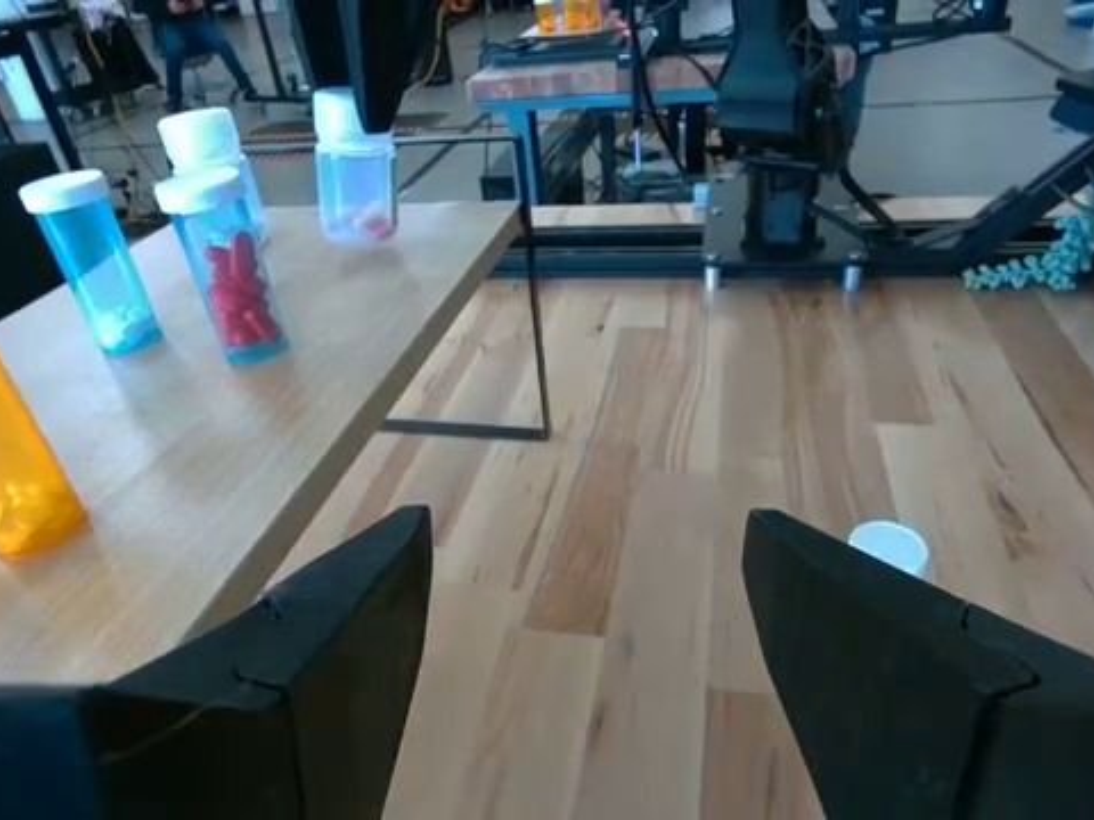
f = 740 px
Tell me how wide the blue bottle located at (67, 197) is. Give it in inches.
~0.9 in
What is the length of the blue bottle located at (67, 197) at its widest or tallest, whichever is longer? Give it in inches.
~2.5 in
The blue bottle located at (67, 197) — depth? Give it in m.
~0.250 m
